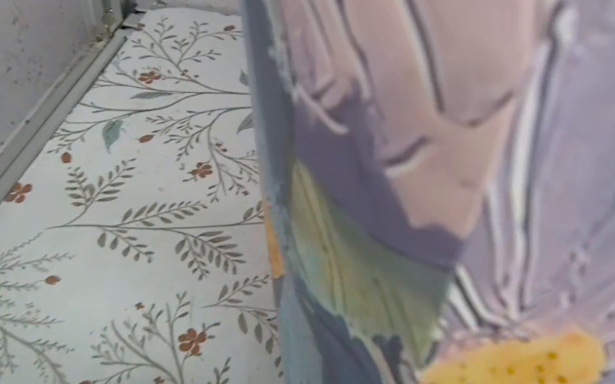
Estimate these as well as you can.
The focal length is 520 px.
[request] Depth-wise, the spot at pixel x=98, y=180 or the spot at pixel x=234, y=335: which comes first?
[reply] Between the spot at pixel x=98, y=180 and the spot at pixel x=234, y=335, the lens is nearest to the spot at pixel x=234, y=335.
[request] depth from camera for the spot at pixel x=147, y=382
Round it.
[reply] Along the camera's viewing axis, the spot at pixel x=147, y=382 is 22 centimetres out.
[request] Where along the depth axis is the spot at pixel x=133, y=246, counting from the camera? Round it.
[reply] The z-distance from the camera to the spot at pixel x=133, y=246 is 27 centimetres.
[request] Tell me the distance from the viewpoint to the spot at pixel x=207, y=213. Round it.
[reply] The spot at pixel x=207, y=213 lies at roughly 29 centimetres from the camera.
[request] The spot at pixel x=180, y=228 to the spot at pixel x=234, y=335, how far? Round it.
[reply] Taking depth into account, the spot at pixel x=180, y=228 and the spot at pixel x=234, y=335 are 7 centimetres apart.
[request] Calculate the distance from the spot at pixel x=147, y=382 to the spot at pixel x=98, y=180. Round it.
[reply] A string stretched from the spot at pixel x=147, y=382 to the spot at pixel x=98, y=180 would measure 13 centimetres.
[request] I'd like the distance from the camera to the spot at pixel x=68, y=153. Round it.
[reply] The z-distance from the camera to the spot at pixel x=68, y=153 is 31 centimetres.
[request] Say whether the spot at pixel x=180, y=228 is located less than 20 centimetres from the camera that shot this.
[reply] No
